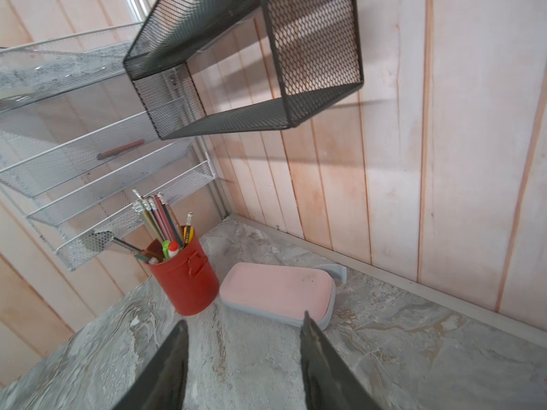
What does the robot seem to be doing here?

Reaching toward items on a desk

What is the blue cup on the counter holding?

The cup is red; it holds pencils

The pink case seen at (278, 294) is how far from the spot at pixel (321, 218)?

around 162 mm

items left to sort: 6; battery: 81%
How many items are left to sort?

6 items

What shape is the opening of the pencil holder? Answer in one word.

Round

Is the pink case seen at (278, 294) out past 100 mm from the camera? Answer yes or no.

yes

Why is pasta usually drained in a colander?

To let the water run off

